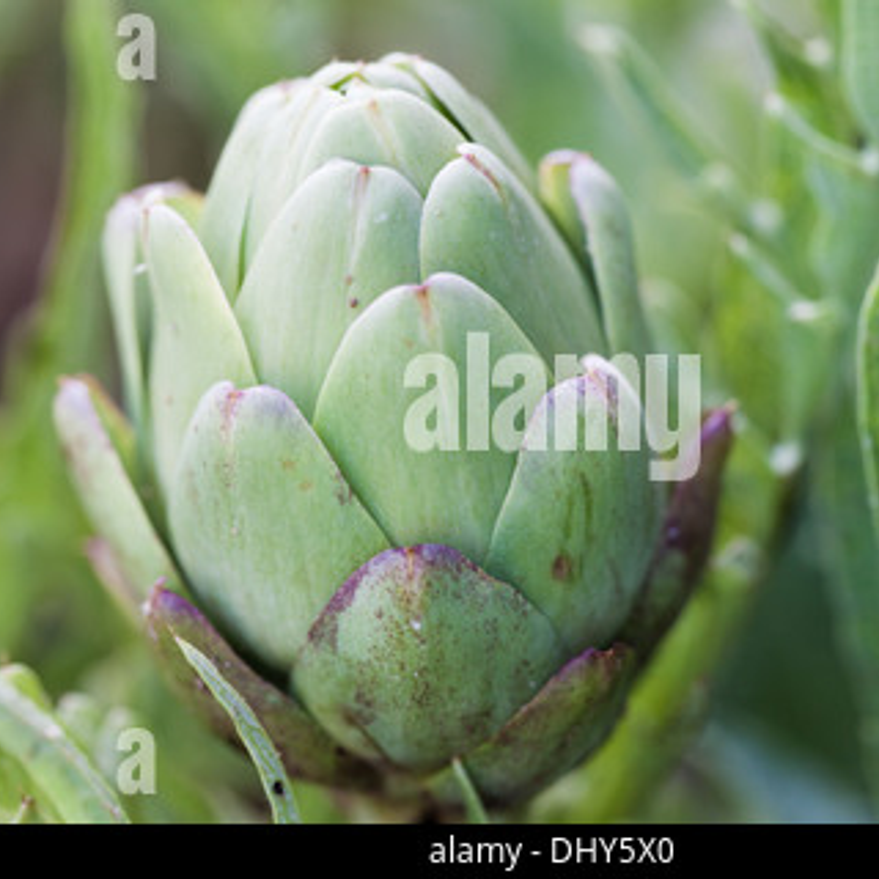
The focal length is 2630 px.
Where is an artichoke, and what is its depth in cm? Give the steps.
Pixel: (330, 462)
Edges: (281, 83), (490, 797)
Span in pixels = √((490 - 281)² + (797 - 83)²) = 744 px
True span ≈ 9.6 cm
Distance from the camera = focal length × true span / span in pixels = 2630 × 9.6 / 744 = 33.9 cm
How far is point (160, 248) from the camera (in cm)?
34.6
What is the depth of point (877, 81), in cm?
40.1
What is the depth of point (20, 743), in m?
0.358
